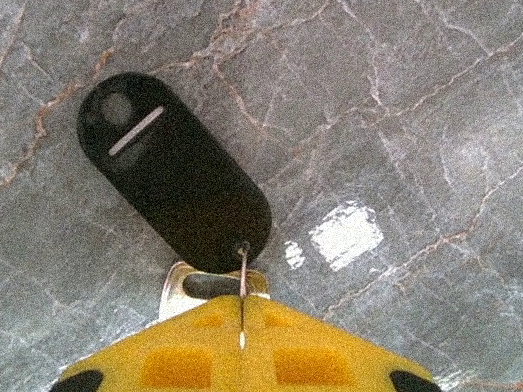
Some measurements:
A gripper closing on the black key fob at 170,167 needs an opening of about 2.2 centimeters.
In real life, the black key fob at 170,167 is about 5.0 centimeters long.
